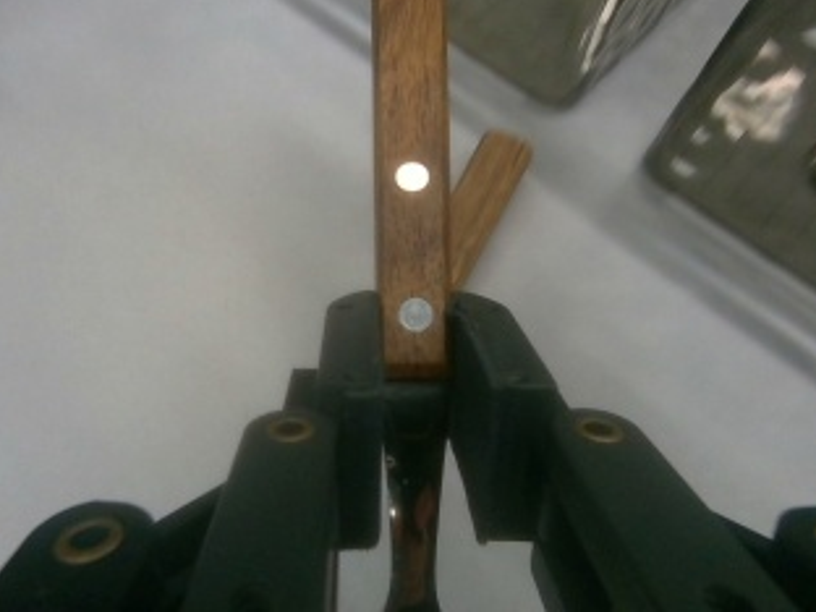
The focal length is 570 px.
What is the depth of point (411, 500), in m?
0.09
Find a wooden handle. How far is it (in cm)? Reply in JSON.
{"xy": [404, 139], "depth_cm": 9.4}
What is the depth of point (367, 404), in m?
0.07
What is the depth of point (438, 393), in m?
0.09
